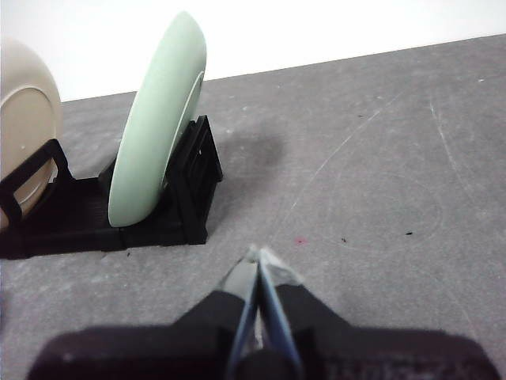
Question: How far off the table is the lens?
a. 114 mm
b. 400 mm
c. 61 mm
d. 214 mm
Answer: d

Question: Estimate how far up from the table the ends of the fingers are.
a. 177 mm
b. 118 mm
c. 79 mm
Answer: b

